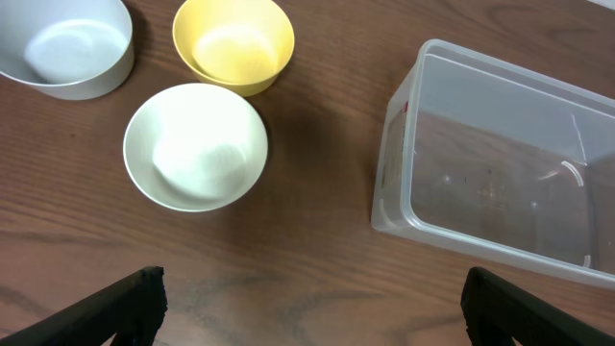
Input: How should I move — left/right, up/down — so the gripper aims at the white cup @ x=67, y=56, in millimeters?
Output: left by 246 mm and up by 41 mm
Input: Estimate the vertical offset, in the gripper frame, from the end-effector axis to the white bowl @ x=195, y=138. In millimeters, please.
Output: down by 34 mm
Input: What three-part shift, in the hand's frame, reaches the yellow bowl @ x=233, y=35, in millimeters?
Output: left by 88 mm, up by 58 mm and forward by 323 mm
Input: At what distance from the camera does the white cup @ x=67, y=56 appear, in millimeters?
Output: ~314 mm
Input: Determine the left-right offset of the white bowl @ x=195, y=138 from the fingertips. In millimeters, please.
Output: left by 114 mm
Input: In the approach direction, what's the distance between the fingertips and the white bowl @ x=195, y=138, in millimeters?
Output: ~225 mm
